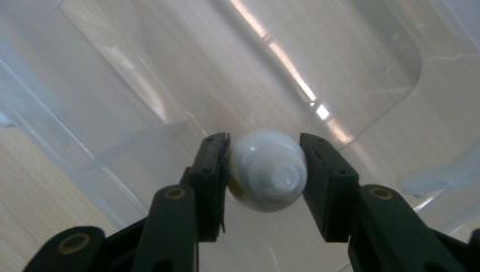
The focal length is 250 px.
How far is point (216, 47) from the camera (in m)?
0.175
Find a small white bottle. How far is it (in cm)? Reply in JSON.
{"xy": [267, 168], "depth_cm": 7.7}
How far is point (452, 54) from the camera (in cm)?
17.6
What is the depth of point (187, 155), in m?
0.186
